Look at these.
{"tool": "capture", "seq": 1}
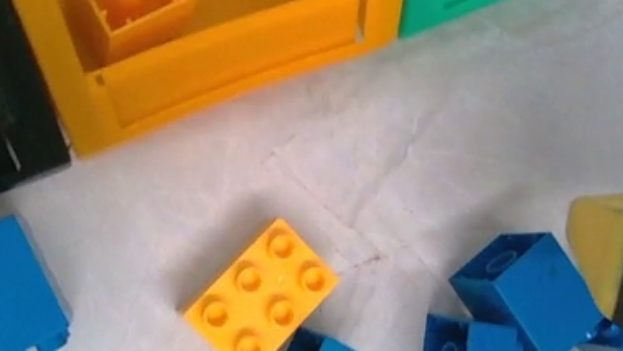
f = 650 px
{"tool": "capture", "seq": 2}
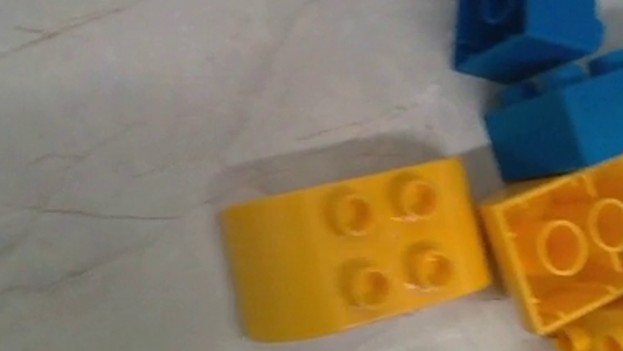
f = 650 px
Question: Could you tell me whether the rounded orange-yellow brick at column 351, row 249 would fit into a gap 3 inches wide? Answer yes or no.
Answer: yes

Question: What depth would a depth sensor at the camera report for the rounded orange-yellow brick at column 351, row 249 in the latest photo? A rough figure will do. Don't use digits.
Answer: six inches

